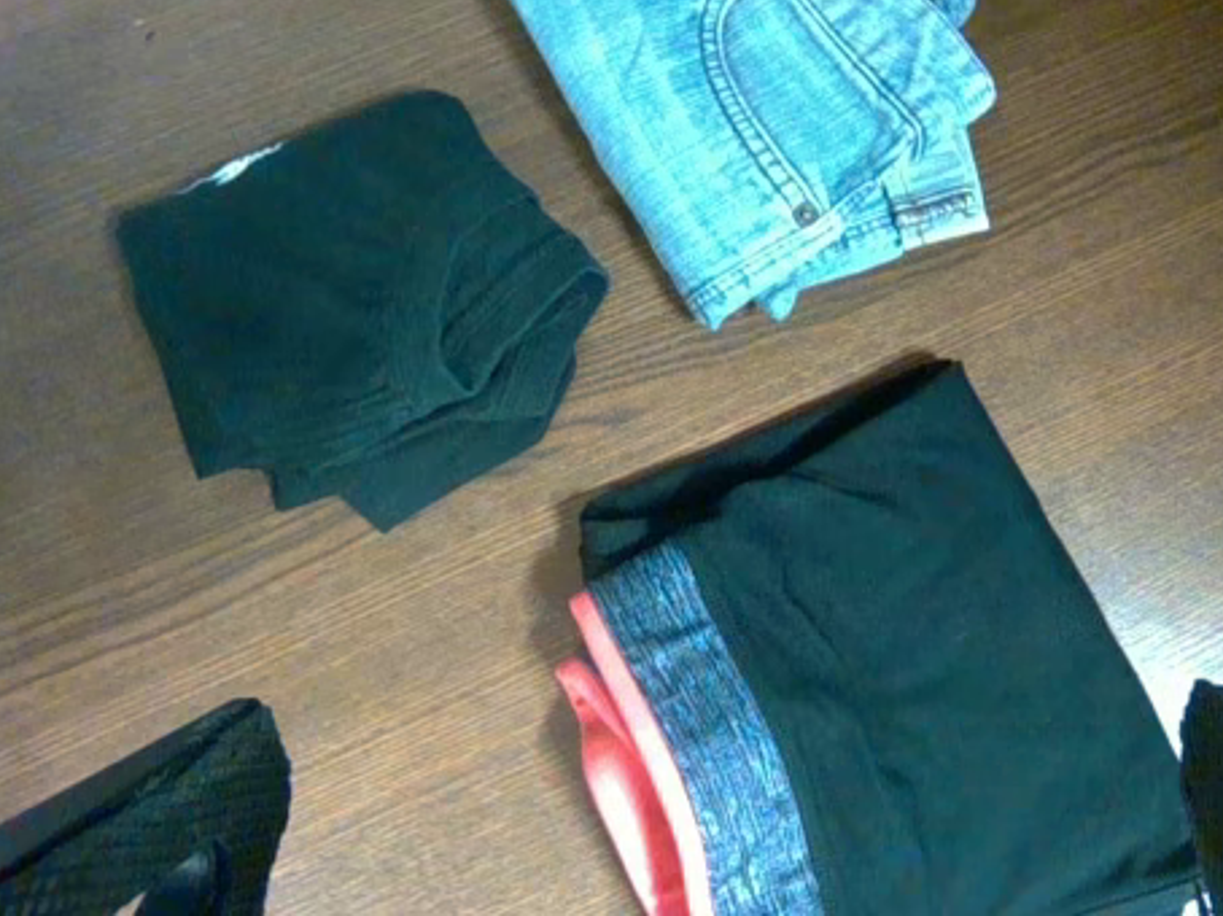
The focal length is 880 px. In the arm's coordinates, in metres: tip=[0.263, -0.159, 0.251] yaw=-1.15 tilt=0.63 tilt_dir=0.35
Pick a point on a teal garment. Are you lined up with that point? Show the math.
Teal garment: at (367, 286)
Where the gripper would land, going straight down: (668, 647)
Error right in the picture: about -0.117 m
Error up in the picture: about 0.133 m
Picture right, in the arm's axes = (cos(yaw), sin(yaw)) = (cos(-1.15), sin(-1.15)) = (0.408, -0.913)
Picture up, in the arm's axes = (-sin(yaw), cos(yaw)) = (0.913, 0.408)
Move = error right * picture right + error up * picture up = -0.117 * (0.408, -0.913) + 0.133 * (0.913, 0.408) = (0.074, 0.161) m
Target = tip + move = (0.263, -0.159) + (0.074, 0.161) = (0.337, 0.002) m
Length of the move = sqrt(0.074^2 + 0.161^2) = 0.177 m
Lined up (within 0.02 m)? 0.177 >= 0.02, so no
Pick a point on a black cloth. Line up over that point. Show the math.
Black cloth: at (901, 604)
Where the gripper would land, going straight down: (668, 647)
Error right in the picture: about 0.090 m
Error up in the picture: about 0.016 m
Picture right, in the arm's axes = (cos(yaw), sin(yaw)) = (cos(-1.15), sin(-1.15)) = (0.408, -0.913)
Picture up, in the arm's axes = (-sin(yaw), cos(yaw)) = (0.913, 0.408)
Move = error right * picture right + error up * picture up = 0.090 * (0.408, -0.913) + 0.016 * (0.913, 0.408) = (0.051, -0.076) m
Target = tip + move = (0.263, -0.159) + (0.051, -0.076) = (0.314, -0.235) m
Length of the move = sqrt(0.051^2 + (-0.076)^2) = 0.092 m
Lined up already (within 0.02 m)? 0.092 >= 0.02, so no
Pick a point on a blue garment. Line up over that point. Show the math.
Blue garment: at (774, 79)
Where the gripper would land, going straight down: (668, 647)
Error right in the picture: about 0.040 m
Error up in the picture: about 0.222 m
Picture right, in the arm's axes = (cos(yaw), sin(yaw)) = (cos(-1.15), sin(-1.15)) = (0.408, -0.913)
Picture up, in the arm's axes = (-sin(yaw), cos(yaw)) = (0.913, 0.408)
Move = error right * picture right + error up * picture up = 0.040 * (0.408, -0.913) + 0.222 * (0.913, 0.408) = (0.219, 0.054) m
Target = tip + move = (0.263, -0.159) + (0.219, 0.054) = (0.482, -0.105) m
Length of the move = sqrt(0.219^2 + 0.054^2) = 0.226 m
Lined up already (within 0.02 m)? 0.226 >= 0.02, so no
